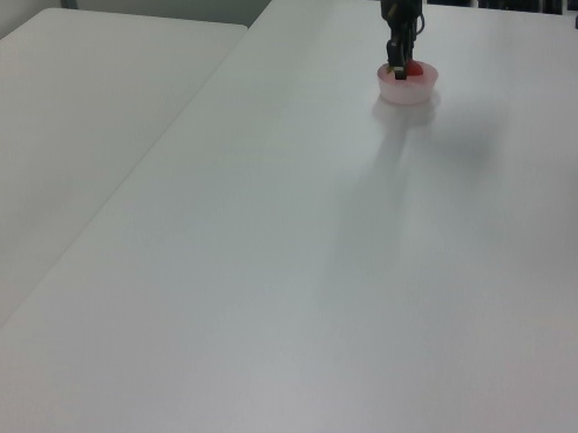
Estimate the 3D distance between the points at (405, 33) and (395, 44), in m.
0.04
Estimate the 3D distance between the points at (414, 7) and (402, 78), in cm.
14.5
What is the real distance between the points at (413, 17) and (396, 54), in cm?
7.2
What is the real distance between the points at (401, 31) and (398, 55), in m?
0.04
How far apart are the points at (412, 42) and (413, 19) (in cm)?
9.1
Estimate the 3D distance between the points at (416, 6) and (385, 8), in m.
0.06
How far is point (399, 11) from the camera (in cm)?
129.3
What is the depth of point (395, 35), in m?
1.32
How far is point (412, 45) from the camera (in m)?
1.39
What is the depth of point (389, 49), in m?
1.32
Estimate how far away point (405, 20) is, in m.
1.30
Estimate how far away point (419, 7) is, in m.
1.30
